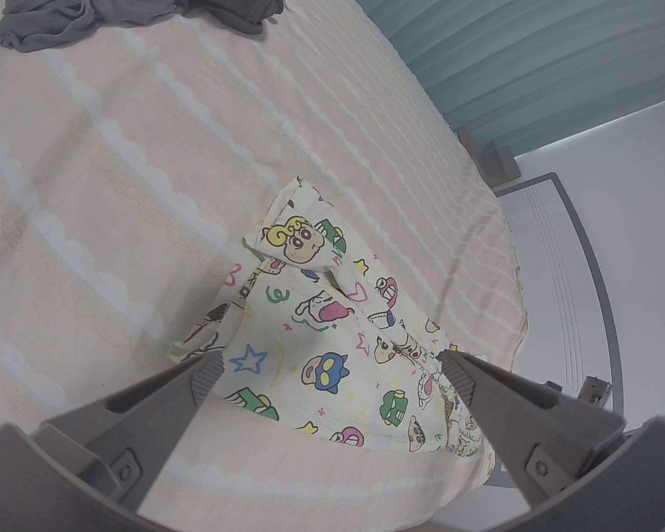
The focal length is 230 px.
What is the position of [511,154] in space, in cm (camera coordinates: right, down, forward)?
(120.9, -71.3, 121.4)

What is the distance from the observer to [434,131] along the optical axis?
726 mm

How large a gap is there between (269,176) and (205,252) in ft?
0.317

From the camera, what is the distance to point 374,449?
226mm

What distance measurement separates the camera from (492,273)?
60.3cm

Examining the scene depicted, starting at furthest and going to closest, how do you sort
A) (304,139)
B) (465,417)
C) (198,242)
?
(465,417) → (304,139) → (198,242)

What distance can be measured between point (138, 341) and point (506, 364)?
0.802 meters

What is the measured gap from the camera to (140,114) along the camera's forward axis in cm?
12.9

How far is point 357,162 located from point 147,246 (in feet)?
0.928

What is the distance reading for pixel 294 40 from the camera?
27.9 centimetres

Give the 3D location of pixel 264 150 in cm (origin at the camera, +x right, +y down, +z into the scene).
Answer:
(-6.9, -11.4, 21.0)

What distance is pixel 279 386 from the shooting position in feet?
0.560

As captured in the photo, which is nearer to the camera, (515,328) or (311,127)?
(311,127)

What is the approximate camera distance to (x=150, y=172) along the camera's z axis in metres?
0.136

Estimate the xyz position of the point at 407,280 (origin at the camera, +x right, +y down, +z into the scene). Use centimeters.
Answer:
(11.2, 2.4, 34.2)

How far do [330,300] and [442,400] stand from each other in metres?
0.289

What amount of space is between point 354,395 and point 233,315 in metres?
0.153

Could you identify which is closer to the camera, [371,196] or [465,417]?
[371,196]

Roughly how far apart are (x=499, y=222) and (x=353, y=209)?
739 millimetres

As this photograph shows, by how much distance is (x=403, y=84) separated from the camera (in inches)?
24.97

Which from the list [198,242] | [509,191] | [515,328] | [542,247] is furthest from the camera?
[509,191]

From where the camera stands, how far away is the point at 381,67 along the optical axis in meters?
0.537

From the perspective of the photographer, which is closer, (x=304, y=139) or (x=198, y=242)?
(x=198, y=242)
